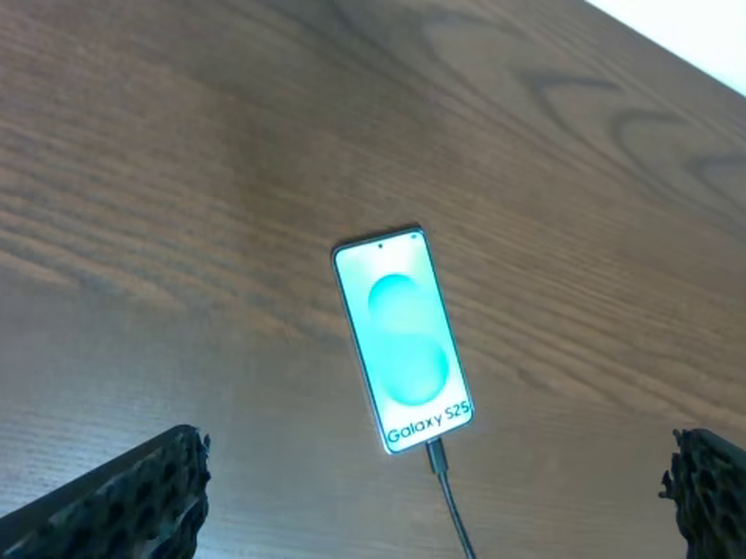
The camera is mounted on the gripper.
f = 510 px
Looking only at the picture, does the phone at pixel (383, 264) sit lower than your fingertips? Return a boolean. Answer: false
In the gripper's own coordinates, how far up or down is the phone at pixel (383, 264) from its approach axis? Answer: 7.5 cm down
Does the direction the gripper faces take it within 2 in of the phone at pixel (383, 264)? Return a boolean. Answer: false
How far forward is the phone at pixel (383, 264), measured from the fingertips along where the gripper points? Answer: roughly 25.1 cm
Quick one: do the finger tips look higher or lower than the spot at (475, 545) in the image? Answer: higher
